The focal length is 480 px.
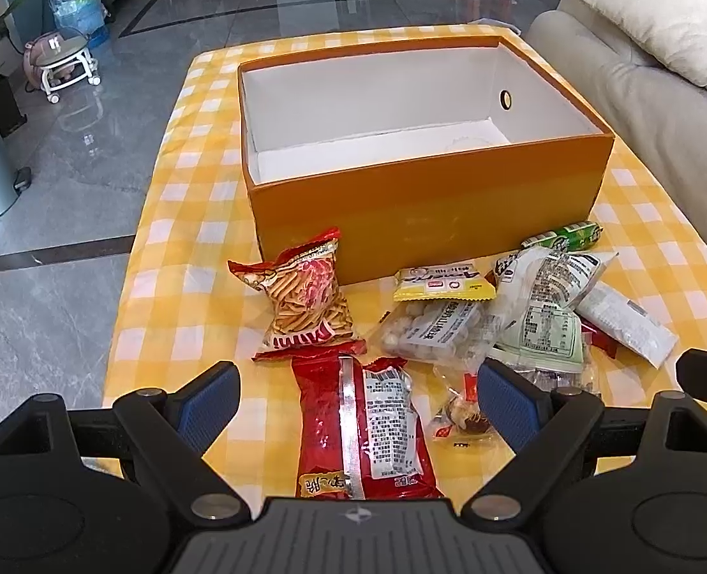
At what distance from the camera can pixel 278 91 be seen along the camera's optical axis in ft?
1.480

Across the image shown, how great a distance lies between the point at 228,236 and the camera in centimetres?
42.7

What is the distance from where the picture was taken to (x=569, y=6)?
0.850 meters

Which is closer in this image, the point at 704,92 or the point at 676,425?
the point at 676,425

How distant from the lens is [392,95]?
483 millimetres

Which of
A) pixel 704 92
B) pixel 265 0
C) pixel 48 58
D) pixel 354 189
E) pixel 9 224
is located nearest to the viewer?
pixel 354 189

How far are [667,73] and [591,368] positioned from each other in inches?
26.84

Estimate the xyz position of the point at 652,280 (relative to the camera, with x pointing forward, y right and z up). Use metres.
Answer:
(0.368, 0.268, 0.001)

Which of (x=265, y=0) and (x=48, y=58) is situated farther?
(x=265, y=0)

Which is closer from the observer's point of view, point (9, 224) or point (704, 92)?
point (704, 92)

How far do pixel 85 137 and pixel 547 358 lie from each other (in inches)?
60.45

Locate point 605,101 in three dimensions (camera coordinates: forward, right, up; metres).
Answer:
(0.708, 0.444, 0.319)

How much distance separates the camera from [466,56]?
464 mm

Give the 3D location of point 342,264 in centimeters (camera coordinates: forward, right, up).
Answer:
(36.4, -0.9, 1.7)

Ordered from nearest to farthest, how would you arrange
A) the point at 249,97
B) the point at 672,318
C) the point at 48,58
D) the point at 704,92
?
the point at 672,318 < the point at 249,97 < the point at 704,92 < the point at 48,58

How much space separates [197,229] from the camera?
0.433 metres

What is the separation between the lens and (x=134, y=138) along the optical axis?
1.286m

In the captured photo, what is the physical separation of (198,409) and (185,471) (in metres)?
0.038

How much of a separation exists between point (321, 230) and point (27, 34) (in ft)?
7.975

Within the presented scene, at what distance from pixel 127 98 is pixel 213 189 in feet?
4.355

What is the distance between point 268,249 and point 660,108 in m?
0.672

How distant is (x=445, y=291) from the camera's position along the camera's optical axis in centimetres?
31.1

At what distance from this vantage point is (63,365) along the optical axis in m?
0.790
